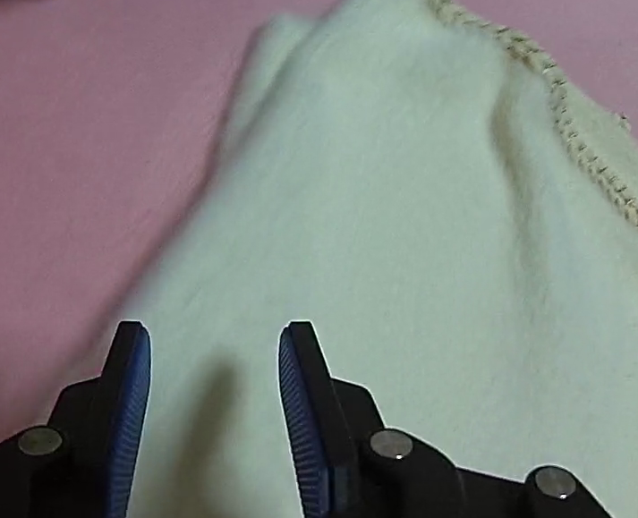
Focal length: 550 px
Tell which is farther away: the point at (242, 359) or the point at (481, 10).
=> point at (481, 10)
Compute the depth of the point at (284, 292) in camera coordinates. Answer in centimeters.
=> 19.0
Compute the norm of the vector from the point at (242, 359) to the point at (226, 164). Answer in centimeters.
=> 7.3
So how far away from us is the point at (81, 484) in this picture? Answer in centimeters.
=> 7.3
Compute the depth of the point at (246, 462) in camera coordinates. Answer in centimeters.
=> 17.0
